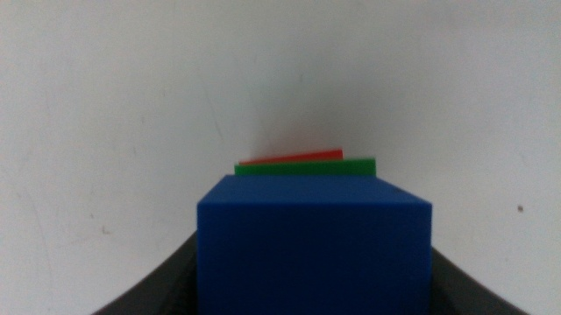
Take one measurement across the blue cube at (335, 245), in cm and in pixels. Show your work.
Actual span ≈ 5.8 cm
Edge pixels: (197, 245), (429, 245)
Span in the image = 429 - 197 = 232 px
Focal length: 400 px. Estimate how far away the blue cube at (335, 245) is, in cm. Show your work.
Depth = focal length · actual span / span in the image = 400 · 5.8 / 232 = 10.0 cm
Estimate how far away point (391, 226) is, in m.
0.103
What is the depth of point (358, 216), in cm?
10.3
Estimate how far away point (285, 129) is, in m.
0.238
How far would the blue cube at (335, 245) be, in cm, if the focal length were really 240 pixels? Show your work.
Depth = focal length · actual span / span in the image = 240 · 5.8 / 232 = 6.0 cm
